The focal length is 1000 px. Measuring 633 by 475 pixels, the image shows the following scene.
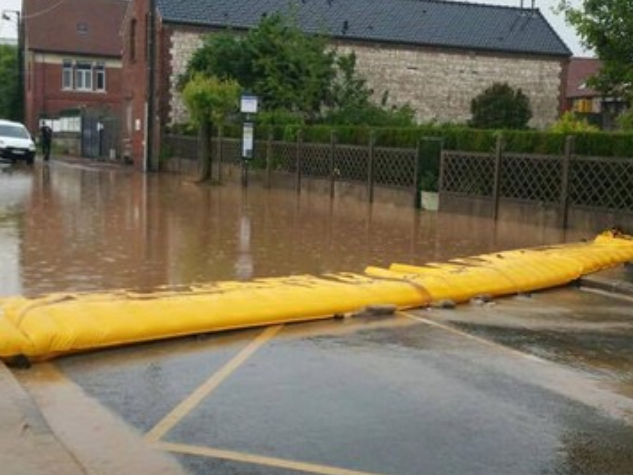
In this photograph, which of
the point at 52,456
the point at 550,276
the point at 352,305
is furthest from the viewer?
the point at 550,276

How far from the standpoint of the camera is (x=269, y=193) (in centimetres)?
2998

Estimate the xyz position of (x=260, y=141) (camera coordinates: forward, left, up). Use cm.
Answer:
(3362, 187, 321)

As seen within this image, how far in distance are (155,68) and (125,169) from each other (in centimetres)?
455

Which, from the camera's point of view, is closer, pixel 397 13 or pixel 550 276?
pixel 550 276

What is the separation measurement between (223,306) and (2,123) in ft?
129

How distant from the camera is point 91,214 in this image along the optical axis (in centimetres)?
2059

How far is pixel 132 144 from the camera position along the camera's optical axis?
156 feet

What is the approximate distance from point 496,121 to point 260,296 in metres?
35.6

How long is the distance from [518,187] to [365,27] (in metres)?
25.0

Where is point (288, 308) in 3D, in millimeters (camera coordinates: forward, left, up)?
(9824, 271, -698)

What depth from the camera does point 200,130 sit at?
3675 centimetres

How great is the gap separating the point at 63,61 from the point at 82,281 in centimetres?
6226

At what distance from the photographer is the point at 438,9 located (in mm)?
47826

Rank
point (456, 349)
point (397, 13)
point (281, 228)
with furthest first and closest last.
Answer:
point (397, 13)
point (281, 228)
point (456, 349)

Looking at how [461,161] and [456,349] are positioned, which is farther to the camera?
[461,161]

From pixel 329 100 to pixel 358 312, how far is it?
2927cm

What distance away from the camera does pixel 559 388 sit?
7486mm

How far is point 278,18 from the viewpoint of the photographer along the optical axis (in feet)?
128

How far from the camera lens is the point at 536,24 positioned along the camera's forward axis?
48853 millimetres

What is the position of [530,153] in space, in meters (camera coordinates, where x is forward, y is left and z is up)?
(20.82, -4.44, 1.73)

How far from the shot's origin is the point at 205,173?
35.2 metres

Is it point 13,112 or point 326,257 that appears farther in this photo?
point 13,112
